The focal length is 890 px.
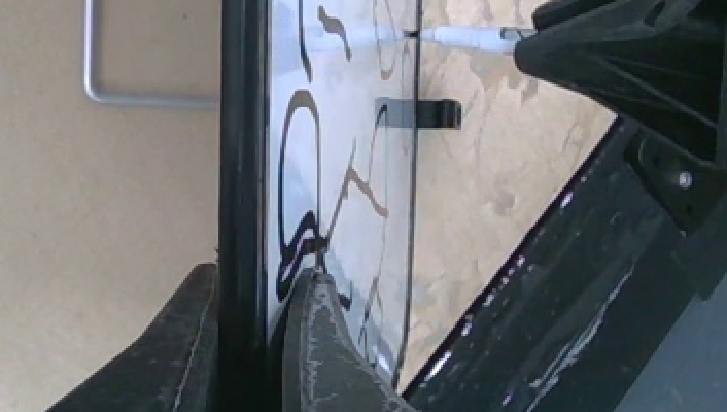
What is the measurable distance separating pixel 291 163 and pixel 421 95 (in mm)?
306

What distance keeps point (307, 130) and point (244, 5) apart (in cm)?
3.5

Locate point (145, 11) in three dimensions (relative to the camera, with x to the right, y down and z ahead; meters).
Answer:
(-0.089, -0.079, 0.350)

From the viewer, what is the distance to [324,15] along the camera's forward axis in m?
0.15

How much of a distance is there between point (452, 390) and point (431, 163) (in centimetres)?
11.4

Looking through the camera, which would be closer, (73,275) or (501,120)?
(73,275)

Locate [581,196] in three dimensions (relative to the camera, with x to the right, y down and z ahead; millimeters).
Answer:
(116, -6, 484)

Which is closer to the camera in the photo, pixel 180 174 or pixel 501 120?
pixel 180 174

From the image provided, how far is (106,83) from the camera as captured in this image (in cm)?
34.6

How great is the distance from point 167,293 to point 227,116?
0.895 feet

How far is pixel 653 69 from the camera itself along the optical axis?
0.28 meters

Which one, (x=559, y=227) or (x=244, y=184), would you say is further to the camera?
(x=559, y=227)

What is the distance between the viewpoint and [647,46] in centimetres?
27.2

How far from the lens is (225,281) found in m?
0.11

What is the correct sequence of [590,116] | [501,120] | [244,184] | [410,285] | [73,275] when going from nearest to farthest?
[244,184], [73,275], [410,285], [501,120], [590,116]

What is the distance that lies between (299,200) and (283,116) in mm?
18

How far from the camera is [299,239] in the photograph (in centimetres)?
13.4

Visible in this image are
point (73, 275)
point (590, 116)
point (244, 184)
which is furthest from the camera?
point (590, 116)

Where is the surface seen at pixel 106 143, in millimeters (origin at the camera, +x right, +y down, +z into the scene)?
(-104, -25, 349)

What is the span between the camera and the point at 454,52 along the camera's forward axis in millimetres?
434

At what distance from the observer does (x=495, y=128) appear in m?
0.45

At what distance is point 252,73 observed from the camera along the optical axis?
0.11 metres

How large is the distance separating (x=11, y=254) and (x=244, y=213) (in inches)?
10.06
